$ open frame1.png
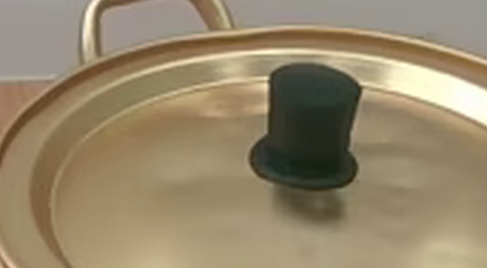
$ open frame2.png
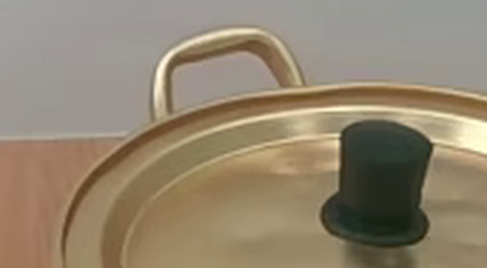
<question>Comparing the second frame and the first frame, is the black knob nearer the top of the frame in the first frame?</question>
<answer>yes</answer>
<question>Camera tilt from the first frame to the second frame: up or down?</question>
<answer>up</answer>
